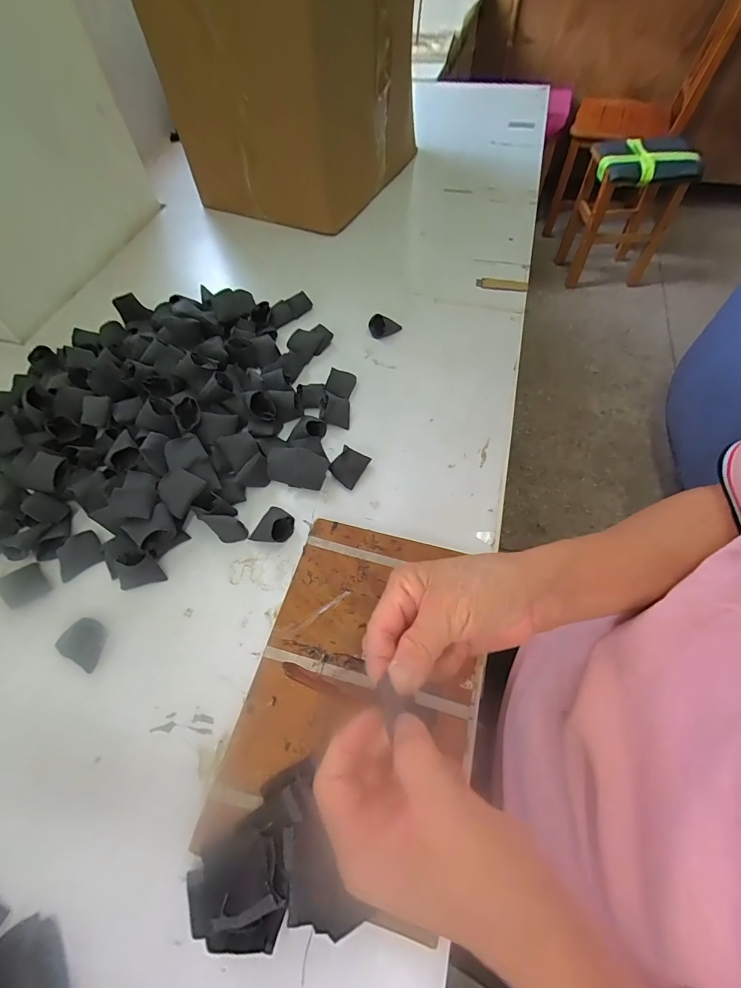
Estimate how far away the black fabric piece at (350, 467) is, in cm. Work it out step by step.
Edges: (360, 453), (340, 484)
True span ≈ 4.1 cm
Span in pixels = √((360 - 340)² + (484 - 453)²) = 37 px
Focal length ≈ 410 px
Distance = focal length · true span / span in pixels = 410 · 4.1 / 37 = 45.4 cm
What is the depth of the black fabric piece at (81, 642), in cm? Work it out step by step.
Edges: (99, 621), (71, 661)
True span ≈ 4.5 cm
Span in pixels = √((99 - 71)² + (661 - 621)²) = 49 px
Distance = focal length · true span / span in pixels = 410 · 4.5 / 49 = 37.7 cm
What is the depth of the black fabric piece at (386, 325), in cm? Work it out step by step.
Edges: (368, 326), (401, 326)
True span ≈ 4.7 cm
Span in pixels = 401 - 368 = 33 px
Distance = focal length · true span / span in pixels = 410 · 4.7 / 33 = 58.4 cm
